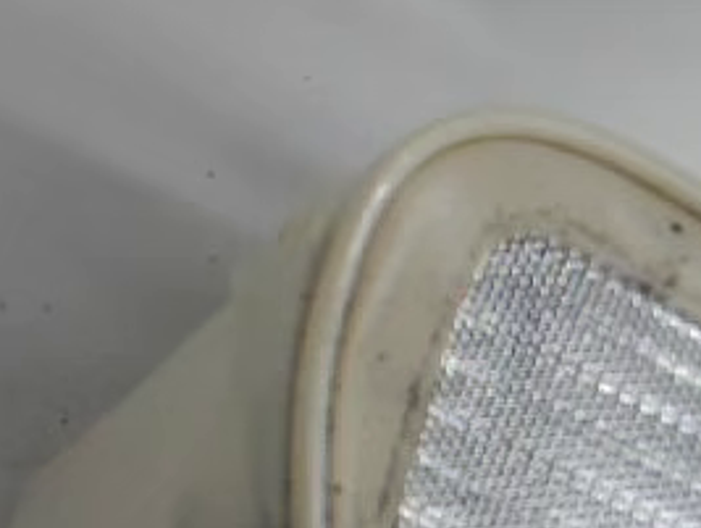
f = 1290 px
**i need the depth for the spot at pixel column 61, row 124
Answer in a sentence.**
It's 273 millimetres away.

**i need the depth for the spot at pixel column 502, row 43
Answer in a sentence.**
It's 330 millimetres away.

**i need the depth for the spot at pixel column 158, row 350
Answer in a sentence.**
It's 265 millimetres away.

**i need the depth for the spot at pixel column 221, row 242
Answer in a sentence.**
It's 280 millimetres away.

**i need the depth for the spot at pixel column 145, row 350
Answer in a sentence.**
It's 264 millimetres away.

